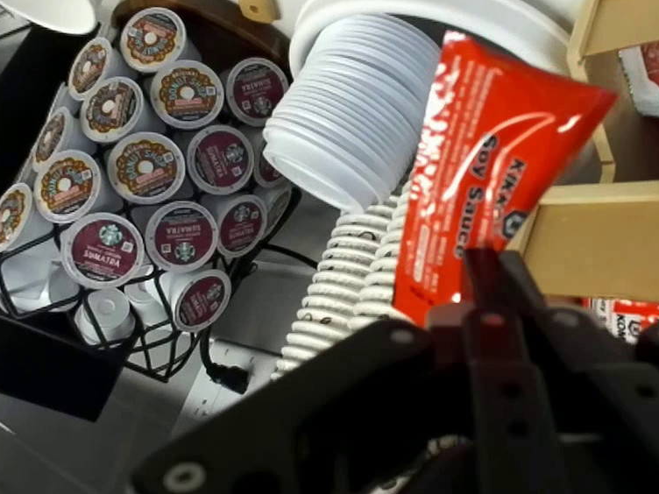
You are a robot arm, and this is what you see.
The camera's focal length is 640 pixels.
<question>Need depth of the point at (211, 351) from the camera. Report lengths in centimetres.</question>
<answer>Roughly 75.1 centimetres.</answer>
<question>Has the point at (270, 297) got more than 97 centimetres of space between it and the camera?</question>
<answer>Nope</answer>
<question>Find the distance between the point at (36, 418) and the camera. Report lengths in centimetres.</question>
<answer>94.1 centimetres or so.</answer>
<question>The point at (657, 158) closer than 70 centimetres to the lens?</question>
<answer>Yep</answer>
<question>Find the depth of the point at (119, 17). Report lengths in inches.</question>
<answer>That's 20.3 inches.</answer>
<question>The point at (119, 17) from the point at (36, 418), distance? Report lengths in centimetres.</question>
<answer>~64.8 centimetres</answer>
